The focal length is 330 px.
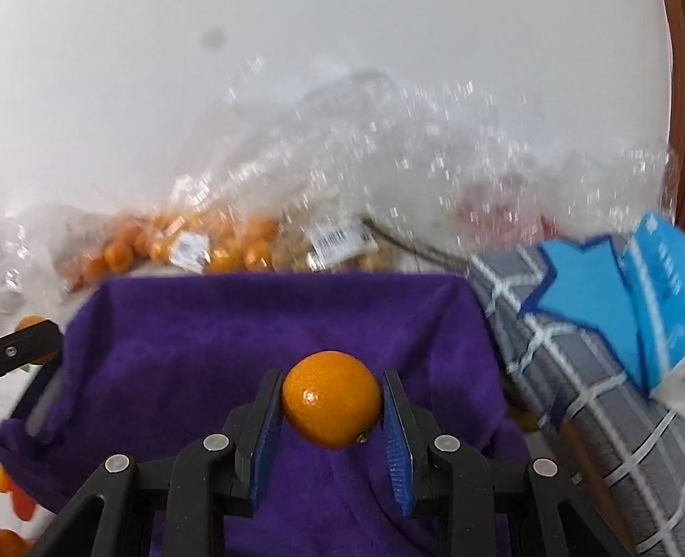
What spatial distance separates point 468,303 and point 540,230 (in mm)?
125

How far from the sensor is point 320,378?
102 mm

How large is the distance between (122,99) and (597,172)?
0.615m

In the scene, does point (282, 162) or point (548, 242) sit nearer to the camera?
point (548, 242)

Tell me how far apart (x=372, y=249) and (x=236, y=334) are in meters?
0.132

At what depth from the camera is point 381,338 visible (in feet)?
0.714

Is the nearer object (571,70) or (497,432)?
(497,432)

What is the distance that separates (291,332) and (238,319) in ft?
0.161

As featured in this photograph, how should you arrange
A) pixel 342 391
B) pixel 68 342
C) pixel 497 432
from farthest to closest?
pixel 68 342 > pixel 497 432 > pixel 342 391

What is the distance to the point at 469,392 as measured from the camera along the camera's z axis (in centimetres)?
16.0

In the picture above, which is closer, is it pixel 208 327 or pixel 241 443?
pixel 241 443

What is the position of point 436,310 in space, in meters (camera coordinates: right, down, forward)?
(0.061, 0.020, 0.211)

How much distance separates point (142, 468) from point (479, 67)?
1.354ft

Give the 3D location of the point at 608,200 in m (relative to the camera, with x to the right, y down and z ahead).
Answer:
(0.312, -0.096, 0.291)

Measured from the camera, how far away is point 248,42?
0.295 meters

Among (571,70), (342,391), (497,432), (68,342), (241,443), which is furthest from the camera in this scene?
(571,70)

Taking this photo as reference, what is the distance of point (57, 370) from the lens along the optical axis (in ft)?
0.644

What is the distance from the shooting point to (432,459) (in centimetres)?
7.1

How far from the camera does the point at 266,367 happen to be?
0.707 feet

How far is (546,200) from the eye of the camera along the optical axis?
0.297 m

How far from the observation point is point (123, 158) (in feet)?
1.226

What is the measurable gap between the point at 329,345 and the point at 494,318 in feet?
0.364

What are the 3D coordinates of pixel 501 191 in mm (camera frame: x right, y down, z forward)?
(160, -89, 301)
